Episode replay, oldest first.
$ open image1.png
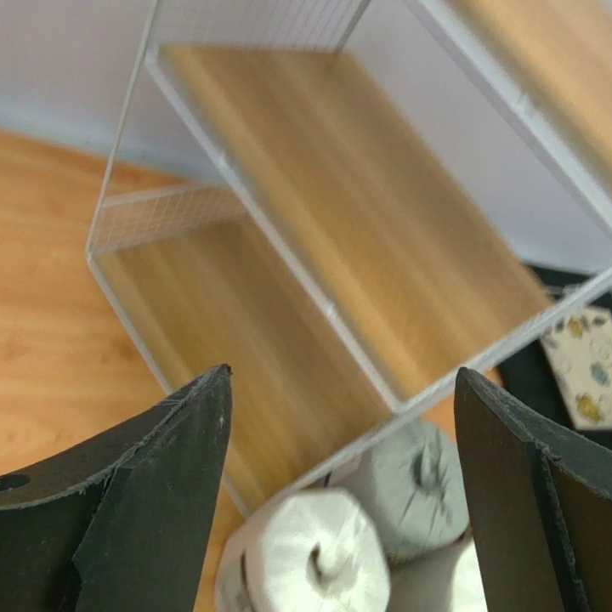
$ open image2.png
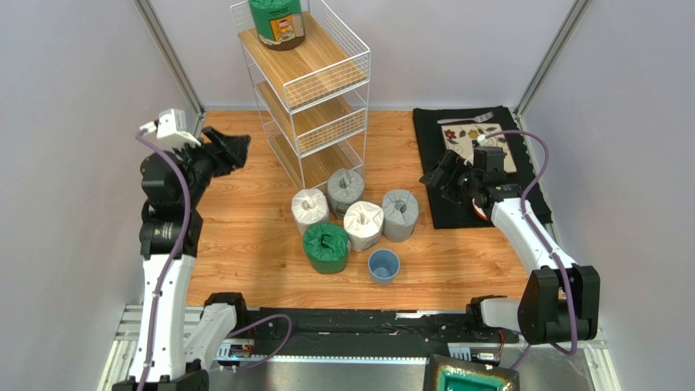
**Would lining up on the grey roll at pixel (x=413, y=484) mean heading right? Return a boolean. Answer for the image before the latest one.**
True

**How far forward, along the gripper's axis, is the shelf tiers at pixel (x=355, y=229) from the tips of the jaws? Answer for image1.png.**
194 mm.

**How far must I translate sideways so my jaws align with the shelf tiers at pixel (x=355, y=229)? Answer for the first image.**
Right by 6 mm.

